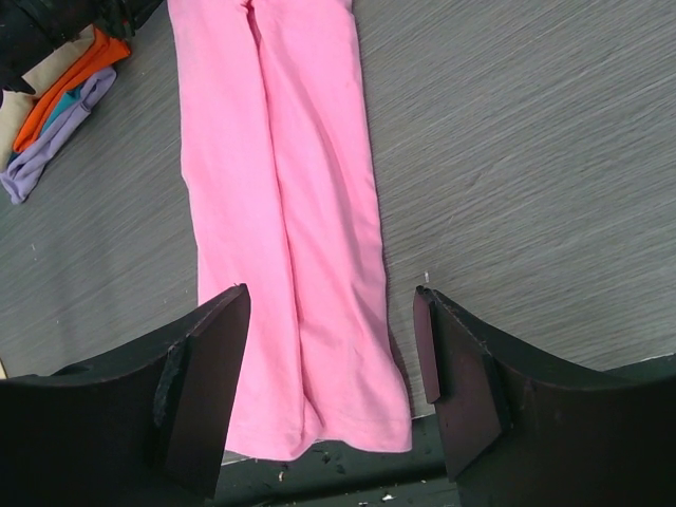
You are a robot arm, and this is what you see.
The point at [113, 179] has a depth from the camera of 49.1 cm.
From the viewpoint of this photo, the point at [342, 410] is 31.8 cm away.
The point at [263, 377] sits 34.8 cm from the camera.
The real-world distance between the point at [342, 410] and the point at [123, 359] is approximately 25.9 cm.
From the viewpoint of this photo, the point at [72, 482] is 5.9 cm away.
